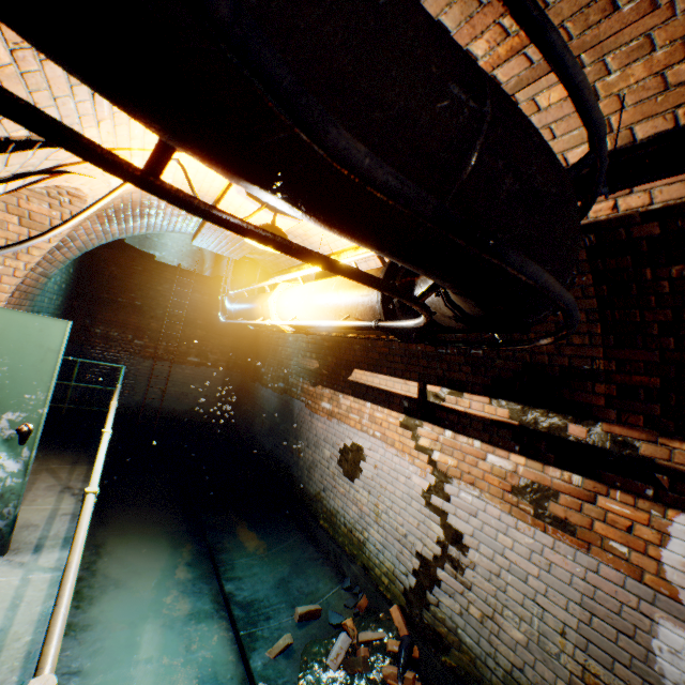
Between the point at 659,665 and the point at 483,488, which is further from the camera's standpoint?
the point at 483,488

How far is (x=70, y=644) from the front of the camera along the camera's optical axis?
338 centimetres

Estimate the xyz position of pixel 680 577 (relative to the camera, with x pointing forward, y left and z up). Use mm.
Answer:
(2129, -2099, -1460)

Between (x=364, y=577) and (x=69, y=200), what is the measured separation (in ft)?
17.0

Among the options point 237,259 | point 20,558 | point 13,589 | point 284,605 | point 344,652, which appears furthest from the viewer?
point 237,259

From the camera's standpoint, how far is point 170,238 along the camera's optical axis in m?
22.5

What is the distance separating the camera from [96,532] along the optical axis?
518 centimetres

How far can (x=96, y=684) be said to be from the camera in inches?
121

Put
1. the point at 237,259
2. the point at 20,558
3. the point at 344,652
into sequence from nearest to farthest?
the point at 20,558, the point at 344,652, the point at 237,259

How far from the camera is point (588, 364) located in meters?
2.58

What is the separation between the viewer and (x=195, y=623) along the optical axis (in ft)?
13.0

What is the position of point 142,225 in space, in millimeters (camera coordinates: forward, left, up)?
(4898, 2855, 1676)

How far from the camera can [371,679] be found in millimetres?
3301

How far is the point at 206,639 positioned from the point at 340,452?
2675 millimetres

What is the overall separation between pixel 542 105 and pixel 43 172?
3.04 meters

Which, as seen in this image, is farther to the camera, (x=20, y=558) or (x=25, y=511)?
(x=25, y=511)

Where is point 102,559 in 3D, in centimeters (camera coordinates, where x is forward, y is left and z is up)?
(464, 326, -294)

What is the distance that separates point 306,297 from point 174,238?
75.7 feet

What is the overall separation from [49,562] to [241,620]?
2127 millimetres

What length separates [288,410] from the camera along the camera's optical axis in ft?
24.5

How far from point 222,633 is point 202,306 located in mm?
8173

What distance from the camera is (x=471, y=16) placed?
4.53 feet

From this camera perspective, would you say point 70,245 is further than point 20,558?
Yes
